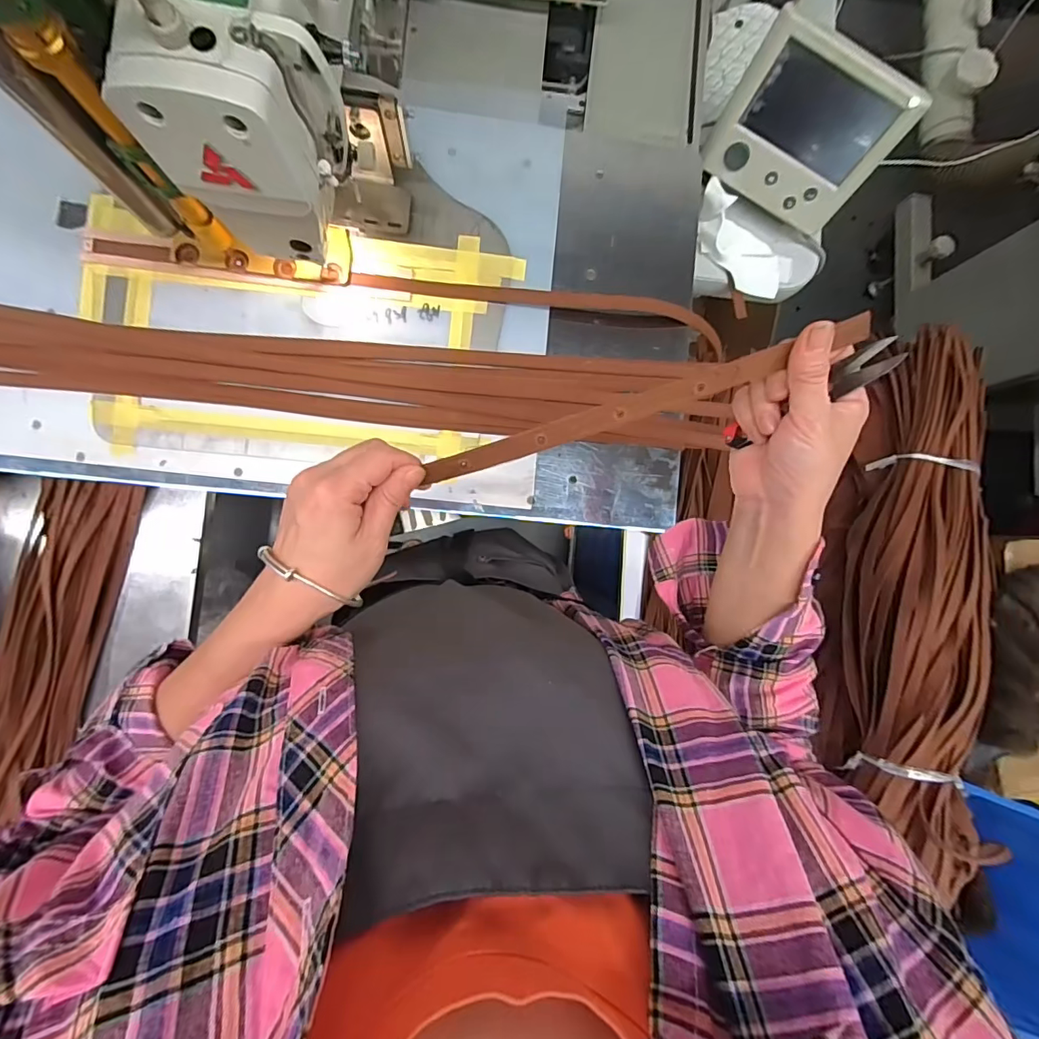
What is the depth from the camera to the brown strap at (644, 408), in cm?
29.3
